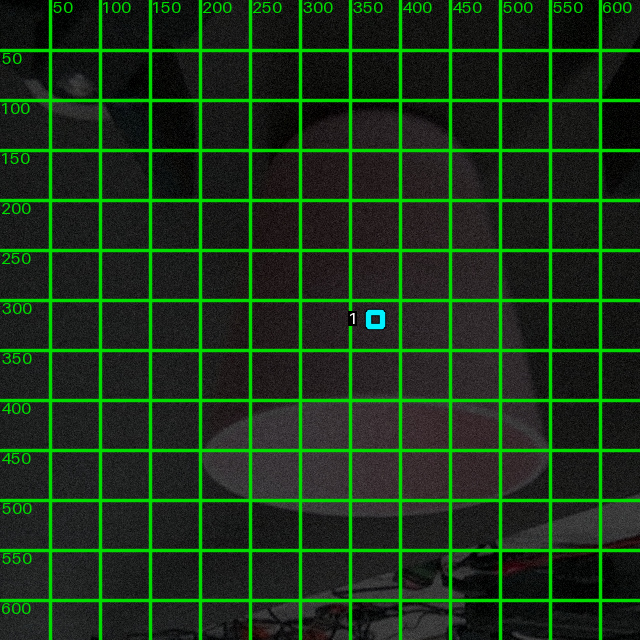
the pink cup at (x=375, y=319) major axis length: 10 centimeters
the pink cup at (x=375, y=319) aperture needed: 7 centimeters
